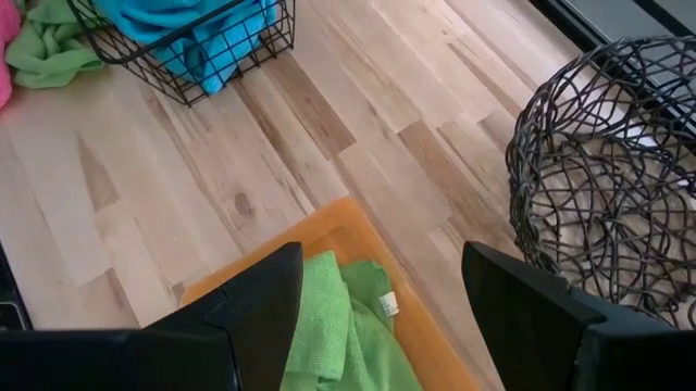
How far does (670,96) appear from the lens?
15.74 inches

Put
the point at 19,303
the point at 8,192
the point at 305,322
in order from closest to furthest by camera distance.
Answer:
the point at 305,322 → the point at 19,303 → the point at 8,192

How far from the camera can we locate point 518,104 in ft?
1.452

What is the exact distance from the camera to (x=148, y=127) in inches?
17.58

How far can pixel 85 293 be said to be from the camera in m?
0.385

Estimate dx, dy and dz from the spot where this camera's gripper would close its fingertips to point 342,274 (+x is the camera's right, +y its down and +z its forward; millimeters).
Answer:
(-23, 64, 268)

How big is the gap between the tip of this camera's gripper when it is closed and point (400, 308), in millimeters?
279

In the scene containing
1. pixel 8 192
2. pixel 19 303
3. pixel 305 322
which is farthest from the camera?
pixel 8 192

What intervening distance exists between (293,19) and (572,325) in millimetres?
517

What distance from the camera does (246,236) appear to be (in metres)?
0.400

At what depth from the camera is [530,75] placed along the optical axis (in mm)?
455

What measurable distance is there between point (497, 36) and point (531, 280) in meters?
0.487

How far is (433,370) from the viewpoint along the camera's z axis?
35.2cm

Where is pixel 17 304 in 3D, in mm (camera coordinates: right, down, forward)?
(-358, 115, 373)

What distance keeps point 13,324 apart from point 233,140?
29.0 cm

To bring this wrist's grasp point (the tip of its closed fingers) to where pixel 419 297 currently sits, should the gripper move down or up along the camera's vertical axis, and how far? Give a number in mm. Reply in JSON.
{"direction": "down", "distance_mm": 89}

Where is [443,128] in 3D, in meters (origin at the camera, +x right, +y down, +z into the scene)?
(0.110, -0.084, 0.435)

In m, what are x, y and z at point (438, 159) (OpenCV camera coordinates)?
(0.102, -0.045, 0.423)

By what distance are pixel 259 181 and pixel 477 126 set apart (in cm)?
27.5

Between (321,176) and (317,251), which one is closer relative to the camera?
(317,251)

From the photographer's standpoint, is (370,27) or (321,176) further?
(370,27)

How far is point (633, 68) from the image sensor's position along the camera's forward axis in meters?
0.433

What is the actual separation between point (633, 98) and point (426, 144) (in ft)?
0.896

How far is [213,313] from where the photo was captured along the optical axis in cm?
6.3

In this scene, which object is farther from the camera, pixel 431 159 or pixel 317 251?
pixel 431 159

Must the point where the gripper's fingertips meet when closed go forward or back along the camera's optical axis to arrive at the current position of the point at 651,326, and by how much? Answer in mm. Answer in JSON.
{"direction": "back", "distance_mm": 48}

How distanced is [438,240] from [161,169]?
341 millimetres
